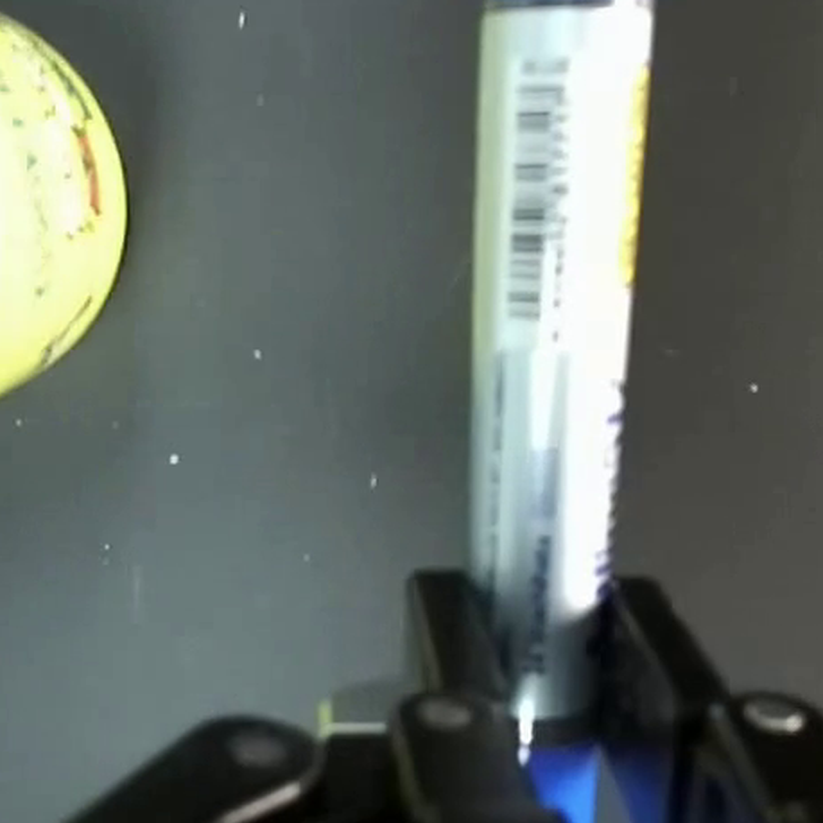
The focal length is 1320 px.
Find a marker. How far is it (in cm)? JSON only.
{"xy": [565, 11], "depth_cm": 13.8}
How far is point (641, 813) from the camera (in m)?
0.145
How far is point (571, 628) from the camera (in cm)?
16.1
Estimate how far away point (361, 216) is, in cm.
28.3
